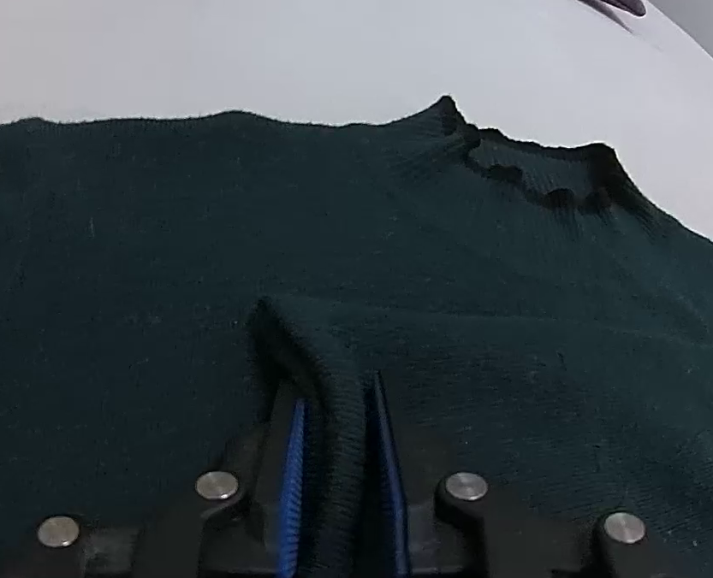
Operator: Does the gap between the lens and the surface at column 456, row 334 exceed 0.2 metres?
A. No B. Yes
Robot: A
Operator: Distance between the surface at column 456, row 334 and the surface at column 480, row 97 please
A. 0.041 metres B. 0.394 metres C. 0.185 metres D. 0.087 metres
Robot: C
Operator: Of the two, the surface at column 480, row 97 and the surface at column 518, row 396, which one is farther back?
A. the surface at column 480, row 97 B. the surface at column 518, row 396
Robot: A
Operator: Estimate depth: the surface at column 647, row 89.
A. 0.424 metres B. 4.183 metres C. 0.910 metres D. 1.951 metres
Robot: A
Operator: Please tell me the depth of the surface at column 534, row 70 as seen from the camera.
A. 0.161 metres B. 0.232 metres C. 0.333 metres
Robot: C
